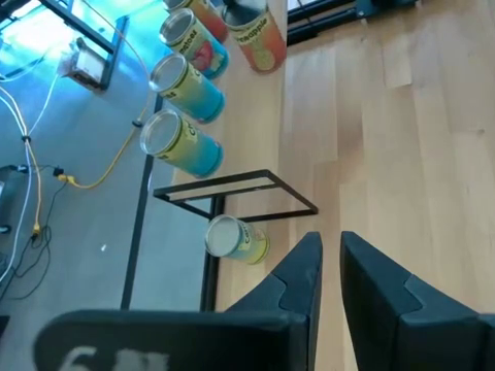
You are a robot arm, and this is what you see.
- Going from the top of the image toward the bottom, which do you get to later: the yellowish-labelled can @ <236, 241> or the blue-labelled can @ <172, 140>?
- the yellowish-labelled can
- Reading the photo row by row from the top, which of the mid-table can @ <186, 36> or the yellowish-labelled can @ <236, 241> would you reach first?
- the mid-table can
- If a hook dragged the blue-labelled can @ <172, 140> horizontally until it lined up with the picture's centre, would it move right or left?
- right
